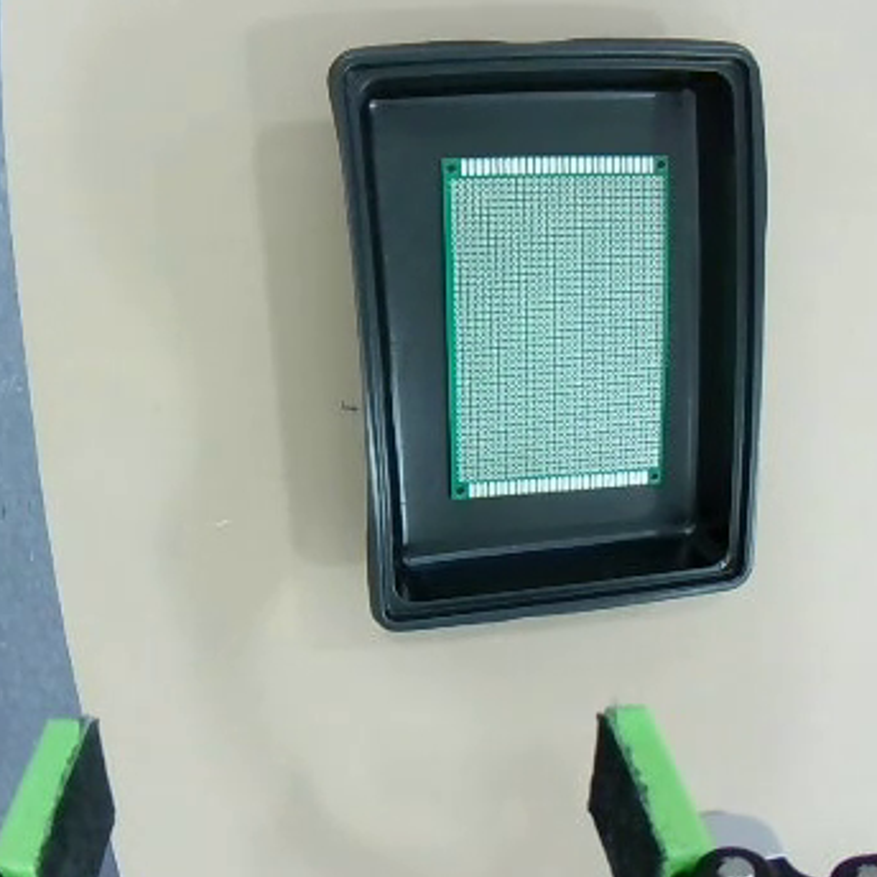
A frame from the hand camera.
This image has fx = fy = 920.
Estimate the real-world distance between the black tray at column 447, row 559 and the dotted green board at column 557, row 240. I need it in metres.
approximately 0.121 m

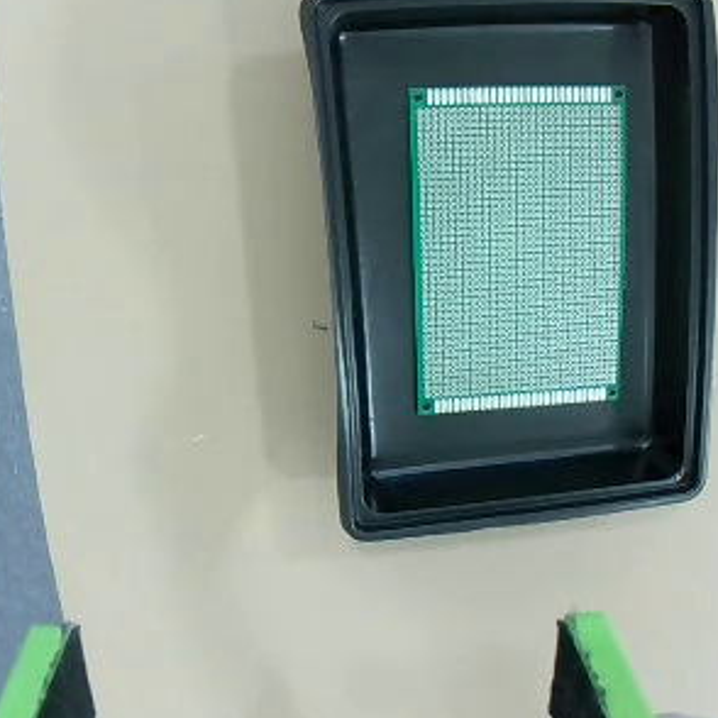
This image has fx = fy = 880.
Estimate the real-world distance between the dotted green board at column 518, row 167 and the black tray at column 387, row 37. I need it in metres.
approximately 0.065 m

